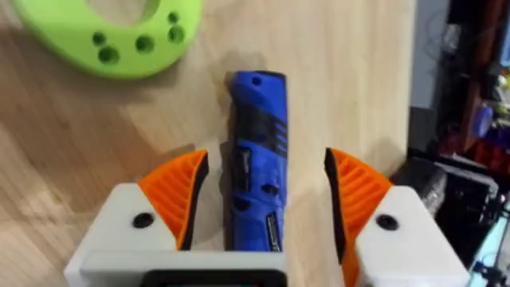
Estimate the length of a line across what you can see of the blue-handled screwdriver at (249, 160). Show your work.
Physical size: about 5.0 cm
Edge pixels: (227, 160), (286, 161)
Size in pixels = sqrt((286 - 227)^2 + (161 - 160)^2) = 59 px
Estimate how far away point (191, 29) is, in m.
0.170
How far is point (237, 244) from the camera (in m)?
0.238
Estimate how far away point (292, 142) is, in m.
0.289
